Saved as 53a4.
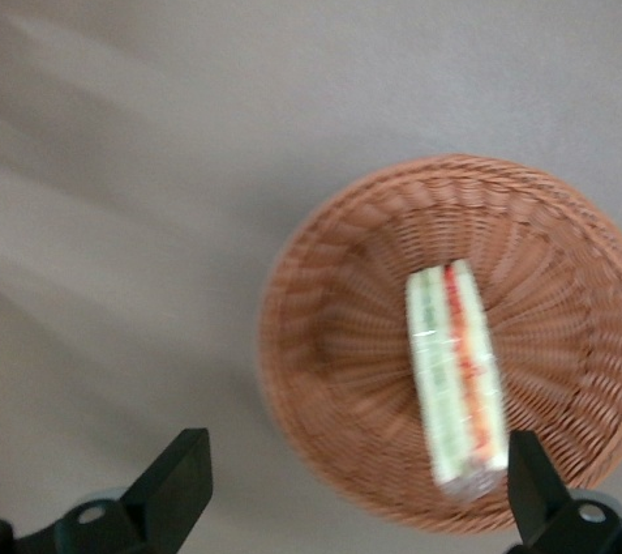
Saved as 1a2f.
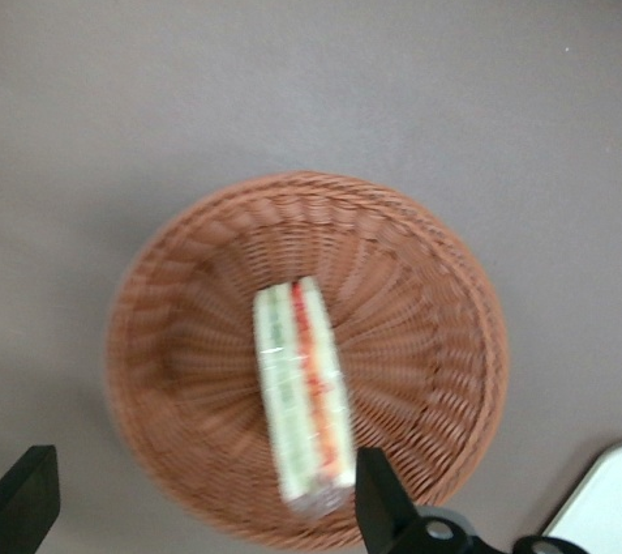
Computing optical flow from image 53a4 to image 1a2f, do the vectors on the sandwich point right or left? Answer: left
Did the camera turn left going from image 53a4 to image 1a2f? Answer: no
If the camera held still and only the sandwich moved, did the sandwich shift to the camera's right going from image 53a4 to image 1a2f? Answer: no
